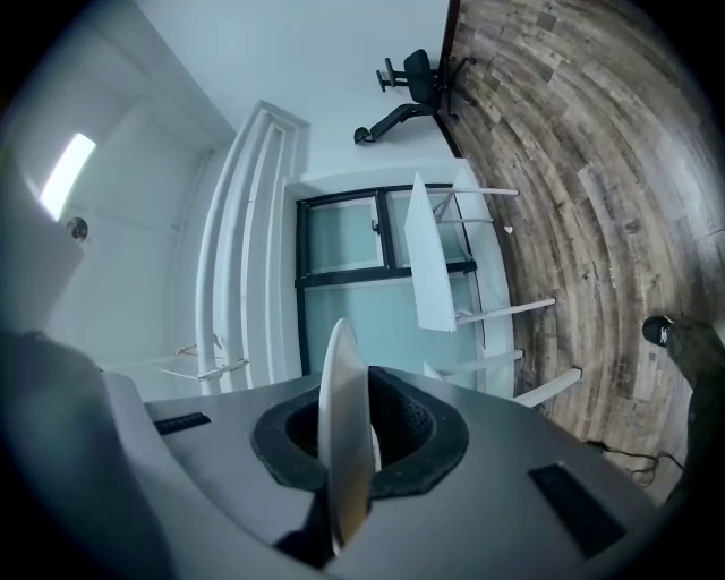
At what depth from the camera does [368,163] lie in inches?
51.23

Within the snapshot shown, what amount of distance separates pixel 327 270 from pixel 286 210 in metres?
0.677

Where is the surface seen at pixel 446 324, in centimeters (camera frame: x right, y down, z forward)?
(33.5, 14.9, 64.1)

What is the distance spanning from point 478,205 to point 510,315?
0.916 meters

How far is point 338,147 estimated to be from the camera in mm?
1406

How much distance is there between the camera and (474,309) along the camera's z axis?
1.362 metres

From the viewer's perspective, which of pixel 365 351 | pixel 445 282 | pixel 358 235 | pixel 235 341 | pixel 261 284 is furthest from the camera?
pixel 358 235

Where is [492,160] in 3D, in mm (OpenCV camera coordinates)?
(1006, -998, 964)

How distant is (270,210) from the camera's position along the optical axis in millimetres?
1370

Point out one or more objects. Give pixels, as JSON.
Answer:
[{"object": "plate", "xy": [347, 426]}]

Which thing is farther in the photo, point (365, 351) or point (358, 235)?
point (358, 235)

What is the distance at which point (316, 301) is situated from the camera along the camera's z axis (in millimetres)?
1538

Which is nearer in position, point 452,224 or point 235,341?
point 235,341

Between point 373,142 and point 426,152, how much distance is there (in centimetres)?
51.8

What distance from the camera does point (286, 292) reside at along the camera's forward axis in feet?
4.368

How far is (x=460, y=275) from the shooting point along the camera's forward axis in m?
1.436

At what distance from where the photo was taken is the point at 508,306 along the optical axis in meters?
1.046

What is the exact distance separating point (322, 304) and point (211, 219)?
3.554 feet
